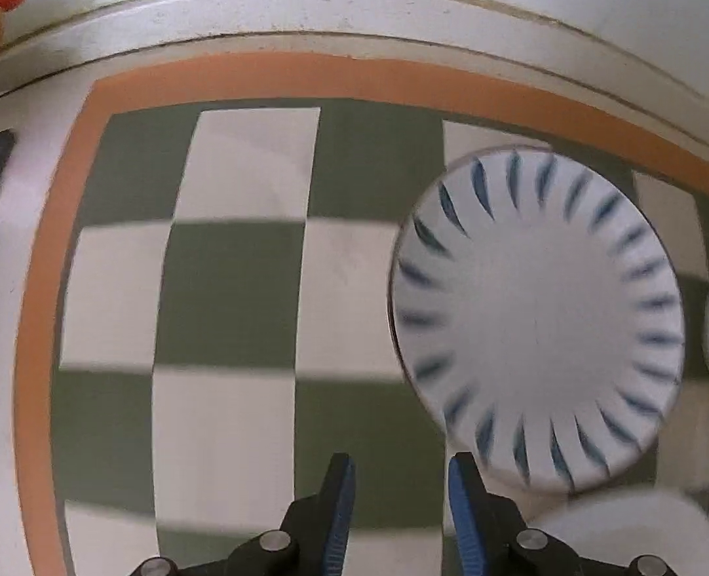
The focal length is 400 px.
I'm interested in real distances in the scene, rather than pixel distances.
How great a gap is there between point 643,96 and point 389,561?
392 millimetres

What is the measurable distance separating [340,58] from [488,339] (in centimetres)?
20.6

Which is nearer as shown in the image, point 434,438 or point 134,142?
point 434,438

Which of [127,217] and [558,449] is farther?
[127,217]

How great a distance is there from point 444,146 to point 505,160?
4.1cm

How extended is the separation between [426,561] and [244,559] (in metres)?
0.150

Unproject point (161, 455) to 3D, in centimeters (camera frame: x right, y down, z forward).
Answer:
(-10.1, 8.0, 17.4)

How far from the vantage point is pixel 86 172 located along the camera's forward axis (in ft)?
0.698

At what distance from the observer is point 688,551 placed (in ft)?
0.417

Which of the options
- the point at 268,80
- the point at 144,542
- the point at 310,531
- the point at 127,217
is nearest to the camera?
the point at 310,531

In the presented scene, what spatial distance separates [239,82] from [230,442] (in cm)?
21.8

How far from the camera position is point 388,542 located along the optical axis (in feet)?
0.555

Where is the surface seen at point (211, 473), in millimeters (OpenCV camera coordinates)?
(-73, 88, 174)

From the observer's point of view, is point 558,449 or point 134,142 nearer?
point 558,449

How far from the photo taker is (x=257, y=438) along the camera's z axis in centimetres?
18.0

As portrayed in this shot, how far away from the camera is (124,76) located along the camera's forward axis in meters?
0.234

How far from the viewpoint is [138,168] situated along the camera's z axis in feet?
0.704

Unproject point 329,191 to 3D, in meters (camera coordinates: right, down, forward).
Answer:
(-0.014, -0.053, 0.215)

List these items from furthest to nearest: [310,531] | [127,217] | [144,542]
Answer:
1. [127,217]
2. [144,542]
3. [310,531]

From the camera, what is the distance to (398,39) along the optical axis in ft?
0.824

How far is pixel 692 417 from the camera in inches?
7.72

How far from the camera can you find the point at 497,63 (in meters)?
0.254

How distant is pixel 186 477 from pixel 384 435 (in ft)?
0.340
